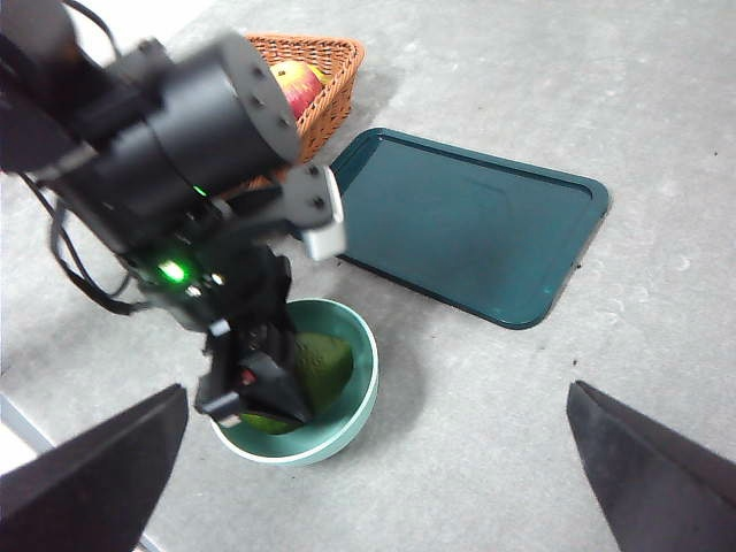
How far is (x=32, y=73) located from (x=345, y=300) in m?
0.290

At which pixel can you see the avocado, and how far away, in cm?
[323, 363], 34.1 cm

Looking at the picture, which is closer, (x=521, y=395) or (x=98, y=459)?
(x=98, y=459)

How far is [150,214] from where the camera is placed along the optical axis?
0.238m

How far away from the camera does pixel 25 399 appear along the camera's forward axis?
461mm

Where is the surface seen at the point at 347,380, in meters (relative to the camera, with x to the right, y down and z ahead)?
(-0.021, 0.076, 0.369)

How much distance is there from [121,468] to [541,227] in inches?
15.67

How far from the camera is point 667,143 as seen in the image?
46.8 centimetres

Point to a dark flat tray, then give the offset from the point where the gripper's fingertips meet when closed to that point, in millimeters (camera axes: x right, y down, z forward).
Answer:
(466, 225), offset (78, -73, 337)

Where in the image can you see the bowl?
(355, 396)

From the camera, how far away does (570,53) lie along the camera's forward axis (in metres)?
0.577

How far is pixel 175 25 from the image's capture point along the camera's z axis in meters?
0.850

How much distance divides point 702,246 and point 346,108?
0.384 m

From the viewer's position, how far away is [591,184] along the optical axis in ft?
1.471

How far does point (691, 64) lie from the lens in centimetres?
52.2

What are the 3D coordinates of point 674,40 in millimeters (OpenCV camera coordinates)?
(314, -247, 550)

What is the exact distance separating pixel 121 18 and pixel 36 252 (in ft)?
1.352

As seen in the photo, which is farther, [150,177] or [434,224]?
[434,224]

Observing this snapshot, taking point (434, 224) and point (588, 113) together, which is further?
point (588, 113)

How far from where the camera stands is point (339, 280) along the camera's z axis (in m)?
0.461
